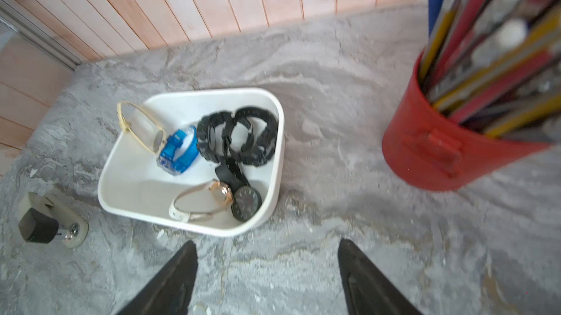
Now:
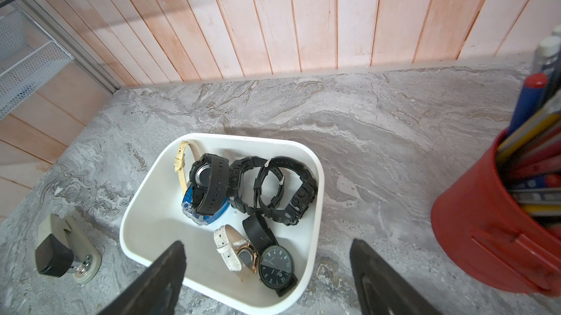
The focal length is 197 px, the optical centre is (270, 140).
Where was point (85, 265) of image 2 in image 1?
[73, 232]
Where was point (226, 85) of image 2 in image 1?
[192, 47]
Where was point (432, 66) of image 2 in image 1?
[392, 7]
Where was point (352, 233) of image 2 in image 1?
[315, 167]
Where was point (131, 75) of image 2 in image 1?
[90, 48]
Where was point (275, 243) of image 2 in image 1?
[246, 185]
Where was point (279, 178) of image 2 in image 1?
[248, 128]
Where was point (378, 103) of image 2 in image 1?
[340, 48]
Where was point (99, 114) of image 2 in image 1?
[62, 92]
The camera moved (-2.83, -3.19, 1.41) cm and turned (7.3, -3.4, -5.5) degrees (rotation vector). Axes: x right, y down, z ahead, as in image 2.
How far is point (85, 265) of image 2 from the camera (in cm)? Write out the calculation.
Match in image 1: (73, 232)
Lens distortion: small, but non-square pixels can throw off triangulation
Depth ~ 30.0 cm
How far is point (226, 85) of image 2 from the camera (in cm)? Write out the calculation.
Match in image 1: (192, 47)
Lens distortion: small, but non-square pixels can throw off triangulation
Depth ~ 49.4 cm
